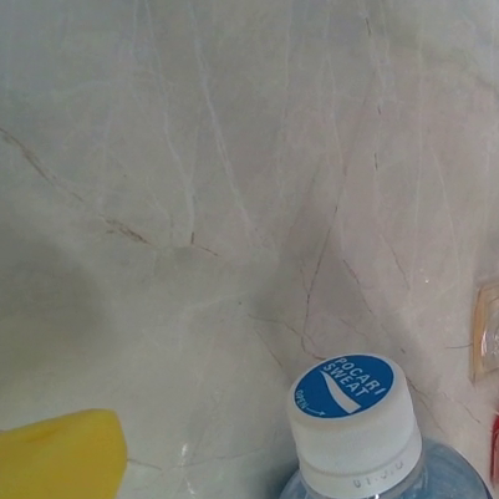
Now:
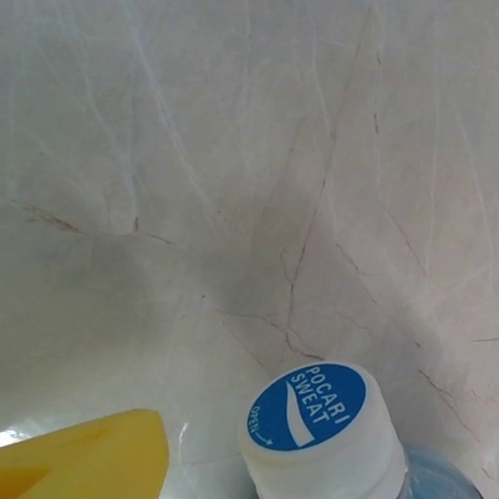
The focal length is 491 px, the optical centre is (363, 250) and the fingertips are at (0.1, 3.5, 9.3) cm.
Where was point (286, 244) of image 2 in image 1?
[306, 259]
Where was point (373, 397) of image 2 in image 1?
[399, 375]
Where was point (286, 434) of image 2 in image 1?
[335, 406]
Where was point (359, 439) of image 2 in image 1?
[392, 408]
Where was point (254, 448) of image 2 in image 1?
[308, 418]
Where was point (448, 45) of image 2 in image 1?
[429, 101]
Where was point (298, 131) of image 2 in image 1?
[318, 165]
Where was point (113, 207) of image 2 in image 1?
[176, 223]
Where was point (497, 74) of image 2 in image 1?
[463, 125]
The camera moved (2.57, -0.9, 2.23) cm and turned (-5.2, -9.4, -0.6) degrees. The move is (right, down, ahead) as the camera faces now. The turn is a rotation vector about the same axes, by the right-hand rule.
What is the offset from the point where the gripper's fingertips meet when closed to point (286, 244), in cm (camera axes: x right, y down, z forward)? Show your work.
In image 1: (306, 259)
Lens distortion: small
Without the rotation = (306, 259) rotated by (5.2, 9.4, 0.6) degrees = (387, 214)
Disparity in x = 387 - 286 = 101 px
Pixels from centre = 387 - 363 = 24 px
Depth = (focal length * move right - pixels from centre * move ahead) / disparity = (491 * 2.57 - 24 * 2.23) / 101 = (1261.87 - 53.52) / 101 = 1208.35 / 101 = 12.0 cm
Right of the camera = (x - centre x) * depth / focal length = (286 - 363) * 12.0 / 491 = -1.9 cm
Down from the camera = (y - centre y) * depth / focal length = (244 - 250) * 12.0 / 491 = -0.1 cm
Offset = (right, down, depth) - fingertips = (-1.9, -0.1, 12.0) - (0.1, 3.5, 9.3) = (-2.0, -3.6, 2.7) cm
Would the fingertips close on that exact spot? no
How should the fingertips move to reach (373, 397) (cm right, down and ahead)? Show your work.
In image 1: (399, 375)
Lens distortion: small
Without the rotation = (399, 375) rotated by (5.2, 9.4, 0.6) degrees = (479, 332)
Disparity in x = 479 - 373 = 106 px
Pixels from centre = 479 - 363 = 116 px
Depth = (focal length * move right - pixels from centre * move ahead) / disparity = (491 * 2.57 - 116 * 2.23) / 106 = (1261.87 - 258.68) / 106 = 1003.19 / 106 = 9.5 cm
Right of the camera = (x - centre x) * depth / focal length = (373 - 363) * 9.5 / 491 = 0.2 cm
Down from the camera = (y - centre y) * depth / focal length = (397 - 250) * 9.5 / 491 = 2.8 cm
Offset = (right, down, depth) - fingertips = (0.2, 2.8, 9.5) - (0.1, 3.5, 9.3) = (0.1, -0.7, 0.2) cm
Would the fingertips close on that exact spot? yes
